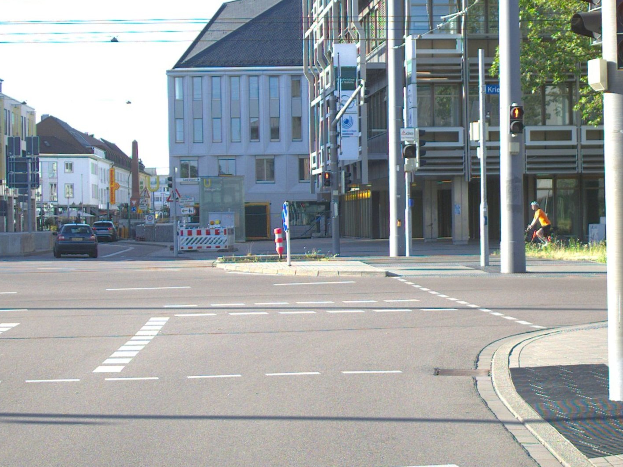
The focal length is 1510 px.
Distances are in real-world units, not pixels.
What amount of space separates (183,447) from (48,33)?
28124mm

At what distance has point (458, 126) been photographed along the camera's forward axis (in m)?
65.6

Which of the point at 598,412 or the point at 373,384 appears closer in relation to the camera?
the point at 598,412

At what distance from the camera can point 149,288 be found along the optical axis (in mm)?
26150

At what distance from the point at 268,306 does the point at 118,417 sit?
444 inches

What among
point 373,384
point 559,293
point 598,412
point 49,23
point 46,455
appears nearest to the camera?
point 46,455

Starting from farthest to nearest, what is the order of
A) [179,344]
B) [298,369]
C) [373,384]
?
[179,344] → [298,369] → [373,384]

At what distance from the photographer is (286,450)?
9.40 metres

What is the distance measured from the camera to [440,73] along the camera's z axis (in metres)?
65.5

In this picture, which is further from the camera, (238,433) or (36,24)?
(36,24)

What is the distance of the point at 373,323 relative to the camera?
1926cm

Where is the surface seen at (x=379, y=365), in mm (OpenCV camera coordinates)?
(642, 1236, 14189)

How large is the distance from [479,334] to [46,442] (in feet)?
28.7

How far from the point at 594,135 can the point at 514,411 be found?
5630cm

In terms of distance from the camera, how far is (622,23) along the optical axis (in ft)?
190

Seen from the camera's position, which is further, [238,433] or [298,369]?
[298,369]

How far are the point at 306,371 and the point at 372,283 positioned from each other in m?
13.2

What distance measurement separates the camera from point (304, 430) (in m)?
10.2

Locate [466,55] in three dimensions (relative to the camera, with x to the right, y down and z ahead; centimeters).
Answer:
(682, -778, 6645)

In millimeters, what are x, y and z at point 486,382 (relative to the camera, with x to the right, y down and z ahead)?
(1530, 1286, 13163)

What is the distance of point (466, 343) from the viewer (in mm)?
16465

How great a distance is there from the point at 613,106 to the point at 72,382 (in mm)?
51949

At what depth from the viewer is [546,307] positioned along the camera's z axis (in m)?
21.9
